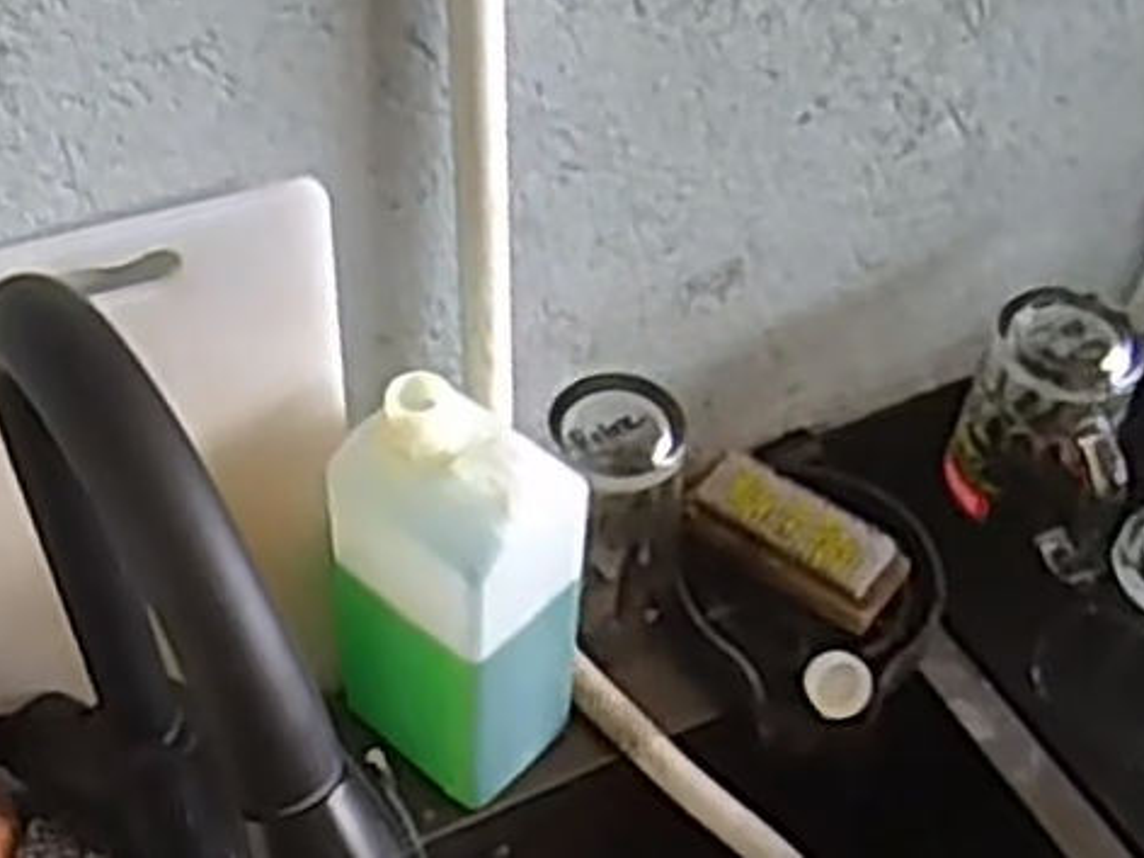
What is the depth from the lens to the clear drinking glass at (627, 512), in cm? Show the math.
Edge pixels: (591, 373), (634, 633)
Physical span across the view ≈ 12.0 cm
Span in pixels = sqrt((634 - 591)^2 + (633 - 373)^2) = 264 px
Focal length ≈ 1670 px
Distance from the camera = focal length * physical span / span in pixels = 1670 * 12.0 / 264 = 75.9 cm
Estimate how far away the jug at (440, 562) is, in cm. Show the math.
Edge pixels: (459, 390), (459, 804)
Physical span across the view ≈ 17.5 cm
Span in pixels = 804 - 390 = 414 px
Distance from the camera = focal length * physical span / span in pixels = 1670 * 17.5 / 414 = 70.6 cm
